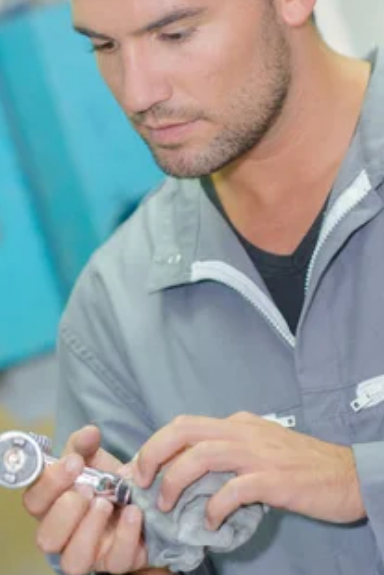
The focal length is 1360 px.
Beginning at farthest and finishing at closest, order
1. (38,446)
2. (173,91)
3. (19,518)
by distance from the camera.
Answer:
1. (19,518)
2. (173,91)
3. (38,446)

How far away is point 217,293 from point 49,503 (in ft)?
1.09

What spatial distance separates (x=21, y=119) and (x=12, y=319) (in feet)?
1.42

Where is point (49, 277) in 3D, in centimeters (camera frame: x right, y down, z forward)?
(-31, -2, 295)

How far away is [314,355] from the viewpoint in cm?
122

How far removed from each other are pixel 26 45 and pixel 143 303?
151 centimetres

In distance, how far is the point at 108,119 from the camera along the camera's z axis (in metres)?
2.72

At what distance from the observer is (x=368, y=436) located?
3.97ft

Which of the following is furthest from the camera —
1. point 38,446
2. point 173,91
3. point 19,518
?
point 19,518

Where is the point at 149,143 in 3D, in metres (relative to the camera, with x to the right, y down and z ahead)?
(-0.04, -0.13, 1.24)

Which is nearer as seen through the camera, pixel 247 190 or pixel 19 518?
pixel 247 190

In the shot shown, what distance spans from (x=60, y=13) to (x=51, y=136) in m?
0.25

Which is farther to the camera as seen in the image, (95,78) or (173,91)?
(95,78)

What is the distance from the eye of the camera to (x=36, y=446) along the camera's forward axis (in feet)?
3.22

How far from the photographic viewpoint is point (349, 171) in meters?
1.25

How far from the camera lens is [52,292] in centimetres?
296

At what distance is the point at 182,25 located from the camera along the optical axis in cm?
120

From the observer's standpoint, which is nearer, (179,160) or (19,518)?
(179,160)

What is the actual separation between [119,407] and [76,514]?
28 centimetres

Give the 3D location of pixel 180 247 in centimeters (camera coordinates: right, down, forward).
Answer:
(-1, -4, 133)

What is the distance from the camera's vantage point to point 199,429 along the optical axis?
104cm

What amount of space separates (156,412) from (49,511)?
262 millimetres

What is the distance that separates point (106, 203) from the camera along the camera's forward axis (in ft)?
9.08
